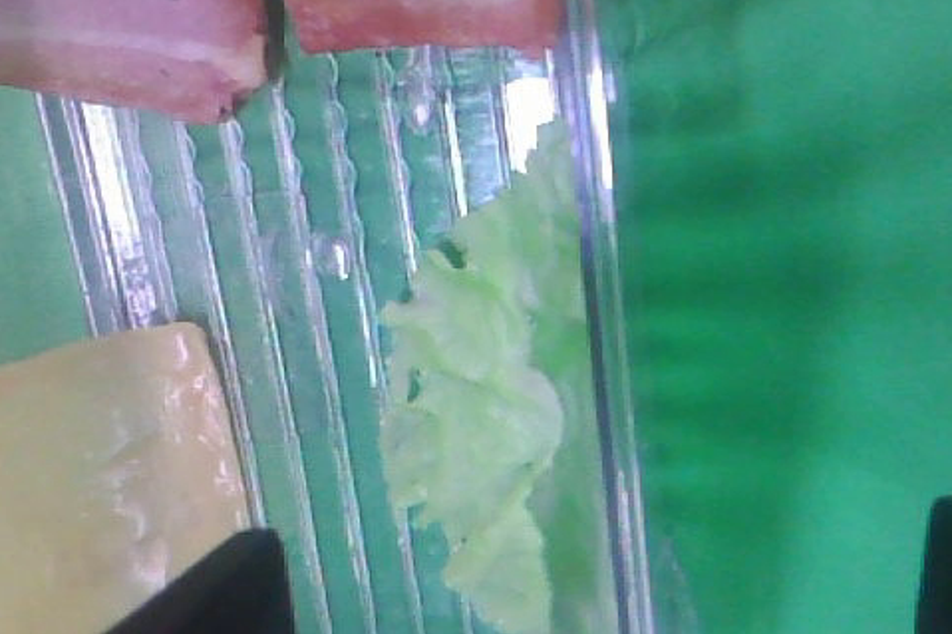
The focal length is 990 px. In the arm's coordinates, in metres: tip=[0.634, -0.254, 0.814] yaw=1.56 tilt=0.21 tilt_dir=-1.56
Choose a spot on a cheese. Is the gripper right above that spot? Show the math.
Cheese: at (94, 454)
Where the gripper would land: (655, 364)
Gap right in the picture ≈ -0.110 m
Gap up in the picture ≈ -0.023 m
Picture right, in the arm's axes = (cos(yaw), sin(yaw)) = (cos(1.56), sin(1.56)) = (0.011, 1.000)
Picture up, in the arm's axes = (-sin(yaw), cos(yaw)) = (-1.000, 0.011)
Move = gap right * picture right + gap up * picture up = -0.110 * (0.011, 1.000) + (-0.023) * (-1.000, 0.011) = (0.022, -0.110) m
Target = tip + move = (0.634, -0.254) + (0.022, -0.110) = (0.656, -0.364) m
Distance to move = sqrt(0.022^2 + (-0.110)^2) = 0.112 m
Lined up (within 0.02 m)? 0.112 >= 0.02, so no
